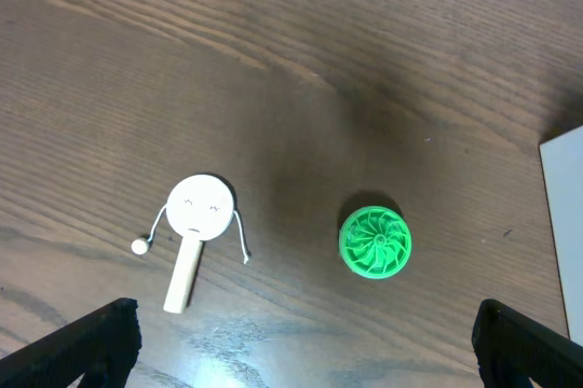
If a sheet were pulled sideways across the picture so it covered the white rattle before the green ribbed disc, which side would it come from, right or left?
left
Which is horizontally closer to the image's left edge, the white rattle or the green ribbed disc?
the white rattle
